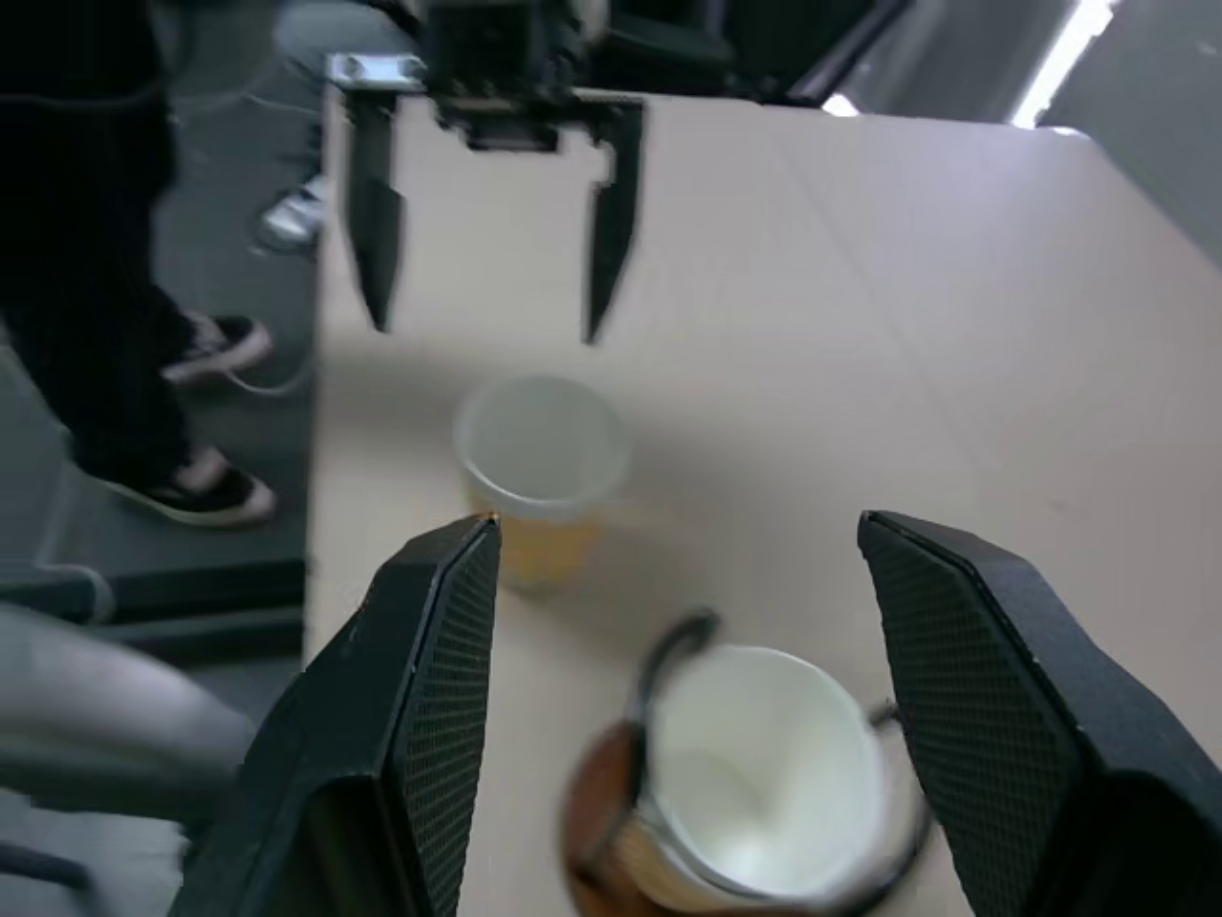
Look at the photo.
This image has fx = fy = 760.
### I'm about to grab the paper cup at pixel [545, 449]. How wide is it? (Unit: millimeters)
70

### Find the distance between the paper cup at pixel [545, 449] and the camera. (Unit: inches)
14.2

